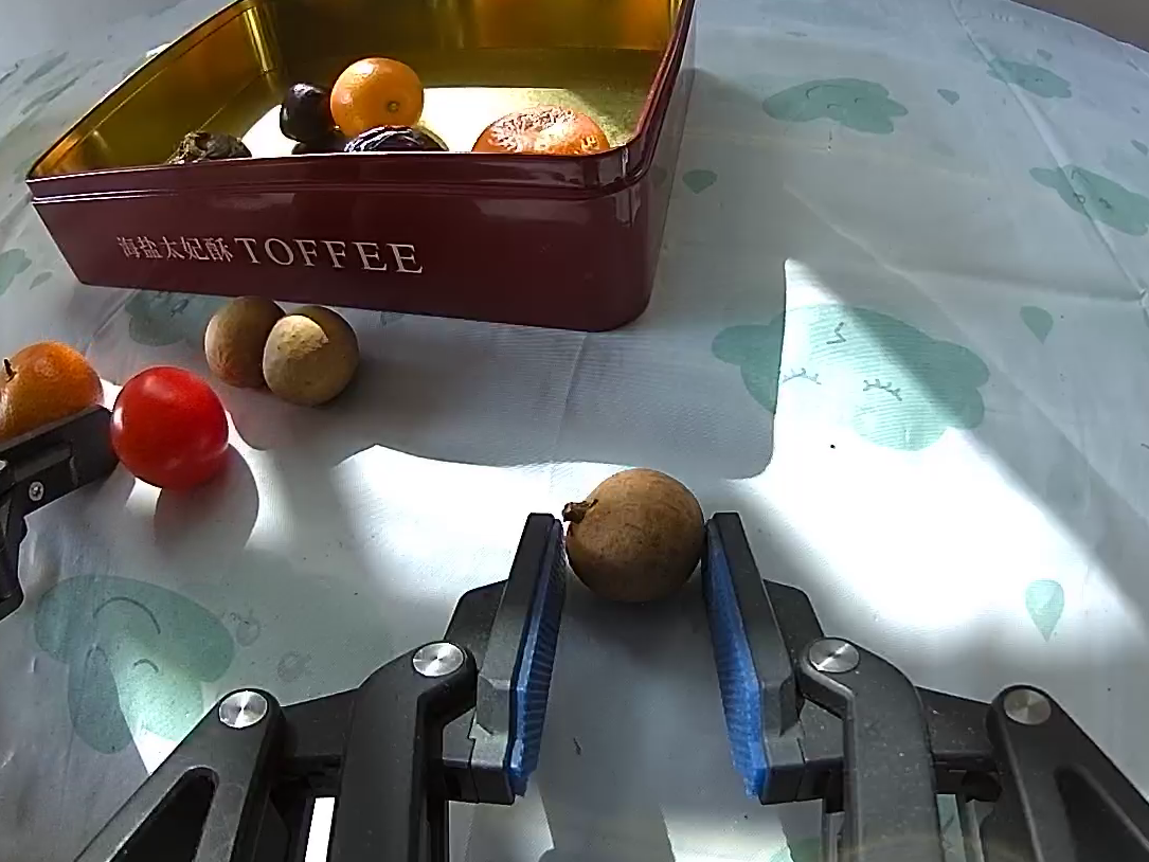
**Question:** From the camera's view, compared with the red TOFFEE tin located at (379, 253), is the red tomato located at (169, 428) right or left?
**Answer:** Left

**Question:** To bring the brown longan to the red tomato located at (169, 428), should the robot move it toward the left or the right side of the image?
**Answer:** Left

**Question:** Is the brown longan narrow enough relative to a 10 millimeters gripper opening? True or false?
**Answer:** False

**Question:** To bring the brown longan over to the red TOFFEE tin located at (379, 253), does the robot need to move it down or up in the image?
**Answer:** Up

